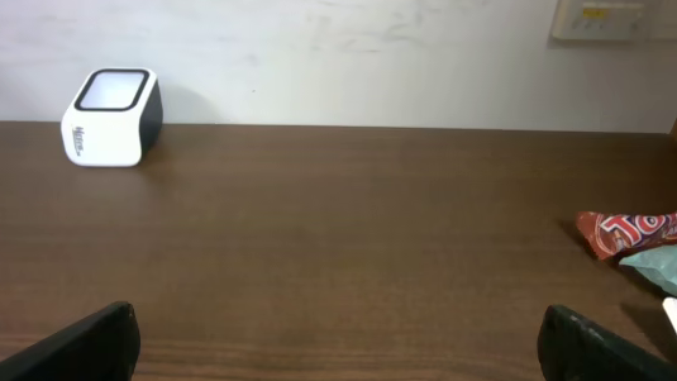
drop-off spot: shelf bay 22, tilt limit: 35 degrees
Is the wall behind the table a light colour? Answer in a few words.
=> Yes, it is.
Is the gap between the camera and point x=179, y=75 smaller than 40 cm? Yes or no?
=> no
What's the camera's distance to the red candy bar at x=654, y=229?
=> 37.6 cm
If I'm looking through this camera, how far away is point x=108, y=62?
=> 57.3 cm
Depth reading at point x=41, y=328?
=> 29.3 cm
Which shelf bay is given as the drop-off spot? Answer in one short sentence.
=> The drop-off spot is shelf bay 22.
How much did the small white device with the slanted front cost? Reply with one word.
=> Unknown
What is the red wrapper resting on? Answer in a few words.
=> The brown wooden surface.
